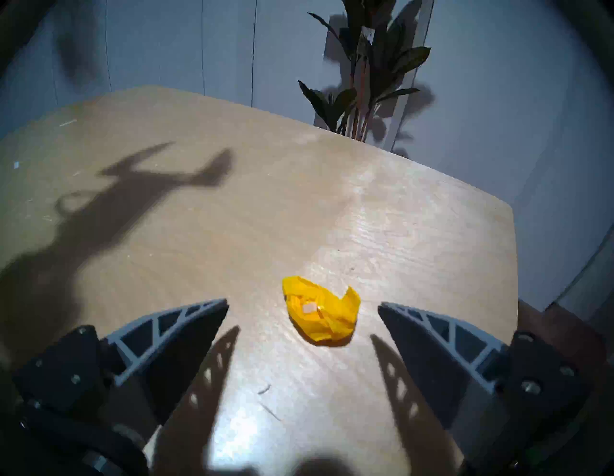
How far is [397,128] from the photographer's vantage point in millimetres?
1348

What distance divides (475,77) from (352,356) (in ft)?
4.956

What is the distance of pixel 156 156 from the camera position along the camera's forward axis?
0.971ft

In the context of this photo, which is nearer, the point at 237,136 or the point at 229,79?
the point at 237,136

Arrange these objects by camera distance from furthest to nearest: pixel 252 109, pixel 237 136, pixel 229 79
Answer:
1. pixel 229 79
2. pixel 252 109
3. pixel 237 136

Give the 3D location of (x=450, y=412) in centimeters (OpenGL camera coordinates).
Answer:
(4.6, -5.5, -6.2)

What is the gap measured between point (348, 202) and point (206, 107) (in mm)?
457

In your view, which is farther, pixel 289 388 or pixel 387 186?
pixel 387 186

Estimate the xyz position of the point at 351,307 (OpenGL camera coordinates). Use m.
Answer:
(0.027, -0.039, -0.130)

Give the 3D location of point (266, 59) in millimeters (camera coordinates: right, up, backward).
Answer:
(-292, 1400, -1675)

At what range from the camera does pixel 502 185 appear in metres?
1.152

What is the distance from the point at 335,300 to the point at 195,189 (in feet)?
0.636

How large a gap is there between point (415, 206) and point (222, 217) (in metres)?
0.213

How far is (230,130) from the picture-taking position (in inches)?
15.55

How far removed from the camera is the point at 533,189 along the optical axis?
3.083 feet

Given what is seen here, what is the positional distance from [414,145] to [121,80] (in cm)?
207.5

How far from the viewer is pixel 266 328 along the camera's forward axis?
0.452 feet

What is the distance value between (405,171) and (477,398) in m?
0.337

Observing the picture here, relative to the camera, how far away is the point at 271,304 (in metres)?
0.150

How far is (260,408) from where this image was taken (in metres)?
0.105

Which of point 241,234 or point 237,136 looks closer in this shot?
point 241,234

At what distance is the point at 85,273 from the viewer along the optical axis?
148 millimetres

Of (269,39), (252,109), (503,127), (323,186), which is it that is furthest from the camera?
(269,39)
